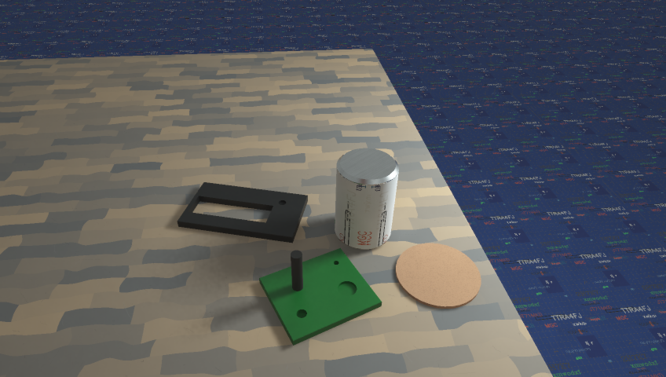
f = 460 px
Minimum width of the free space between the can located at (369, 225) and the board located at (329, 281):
12mm
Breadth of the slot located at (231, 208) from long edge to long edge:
36mm
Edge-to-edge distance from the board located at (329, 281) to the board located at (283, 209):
42mm
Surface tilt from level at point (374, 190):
90 deg
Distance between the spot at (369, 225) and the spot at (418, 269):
79mm
